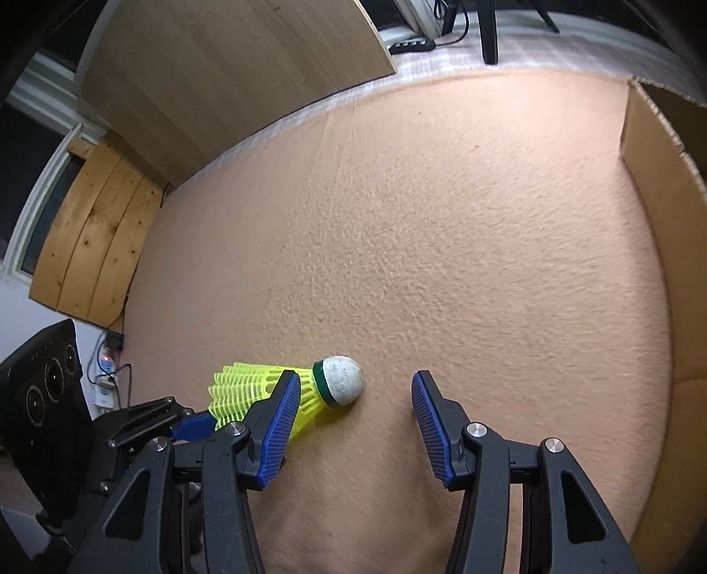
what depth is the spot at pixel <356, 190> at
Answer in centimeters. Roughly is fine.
Roughly 19 centimeters from the viewpoint.
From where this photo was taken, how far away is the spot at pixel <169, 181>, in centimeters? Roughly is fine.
Around 49 centimeters.
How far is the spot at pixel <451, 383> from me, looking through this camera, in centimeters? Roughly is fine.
Close to 13 centimeters.
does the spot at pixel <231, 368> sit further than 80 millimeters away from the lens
yep
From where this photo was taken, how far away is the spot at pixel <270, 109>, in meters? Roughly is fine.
Depth: 0.31 meters.
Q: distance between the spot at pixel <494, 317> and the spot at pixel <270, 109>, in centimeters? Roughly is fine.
Around 40 centimeters.
